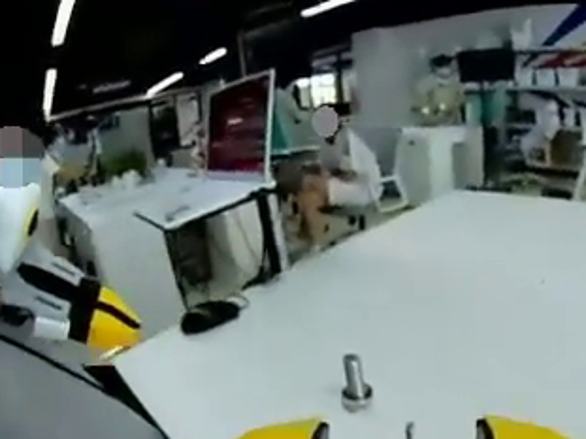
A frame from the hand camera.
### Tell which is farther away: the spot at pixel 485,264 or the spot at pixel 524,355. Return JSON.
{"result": "spot at pixel 485,264"}

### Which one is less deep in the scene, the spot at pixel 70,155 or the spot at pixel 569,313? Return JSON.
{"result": "spot at pixel 569,313"}

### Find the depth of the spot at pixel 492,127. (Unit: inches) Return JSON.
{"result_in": 160.9}

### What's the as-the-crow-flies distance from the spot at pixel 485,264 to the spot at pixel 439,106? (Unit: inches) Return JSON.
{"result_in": 179.5}

